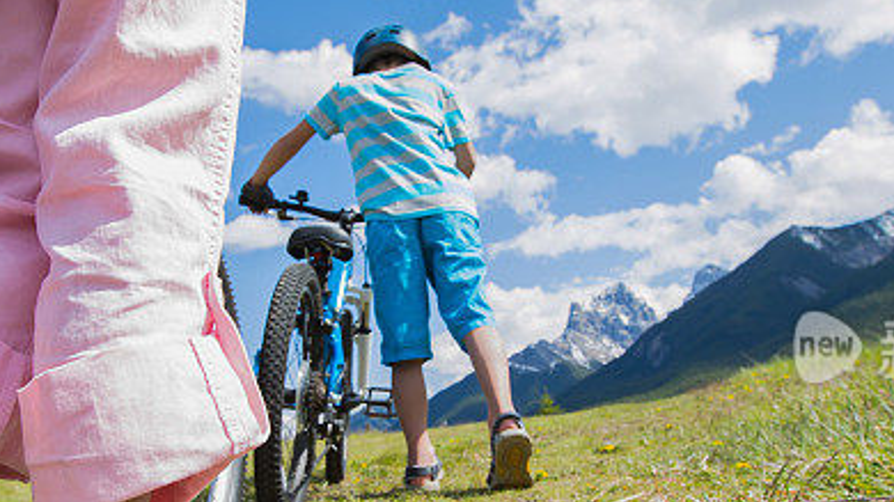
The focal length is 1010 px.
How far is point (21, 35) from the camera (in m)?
0.74
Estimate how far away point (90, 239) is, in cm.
66.0
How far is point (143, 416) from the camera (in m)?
0.64
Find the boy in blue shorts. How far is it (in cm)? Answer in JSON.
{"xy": [413, 237], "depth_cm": 209.6}
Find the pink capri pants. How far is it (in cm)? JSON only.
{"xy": [67, 159], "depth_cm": 66.9}
